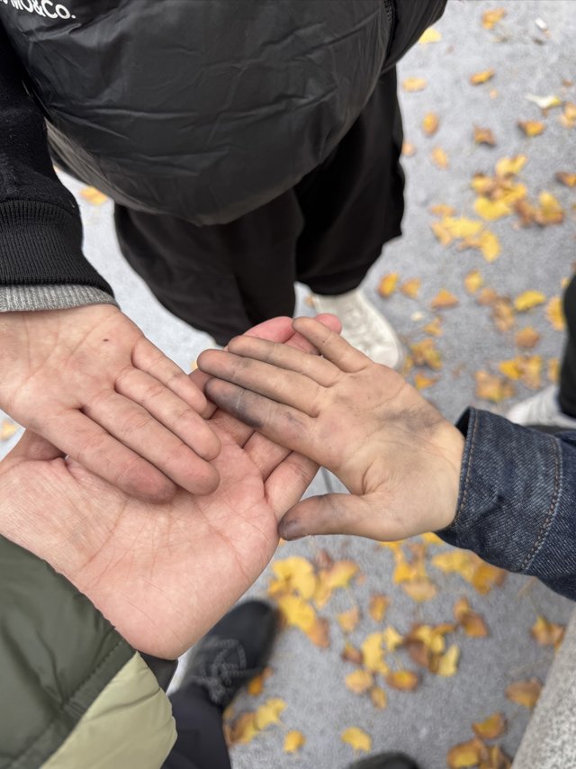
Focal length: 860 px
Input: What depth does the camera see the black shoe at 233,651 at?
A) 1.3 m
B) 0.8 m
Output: A
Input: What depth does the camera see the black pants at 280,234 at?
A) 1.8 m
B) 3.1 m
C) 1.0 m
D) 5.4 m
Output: C
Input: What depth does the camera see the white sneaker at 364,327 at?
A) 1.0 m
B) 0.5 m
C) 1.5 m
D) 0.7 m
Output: C
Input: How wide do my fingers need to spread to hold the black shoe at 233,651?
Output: 0.1 m
